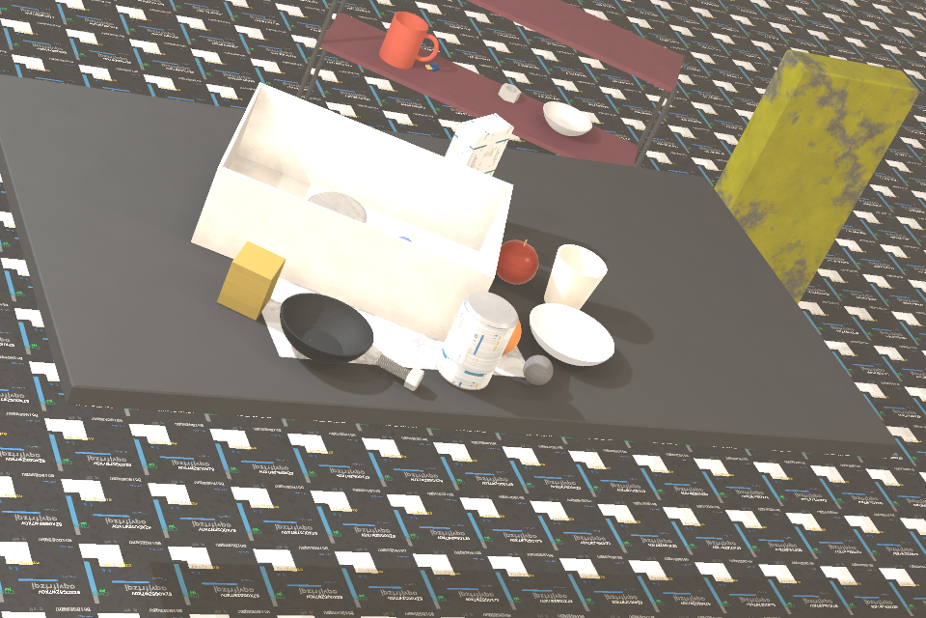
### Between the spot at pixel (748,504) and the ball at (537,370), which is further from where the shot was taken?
The spot at pixel (748,504) is more distant.

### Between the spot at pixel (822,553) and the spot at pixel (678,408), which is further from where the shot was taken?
The spot at pixel (822,553) is more distant.

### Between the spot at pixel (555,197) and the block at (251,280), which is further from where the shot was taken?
The spot at pixel (555,197) is more distant.

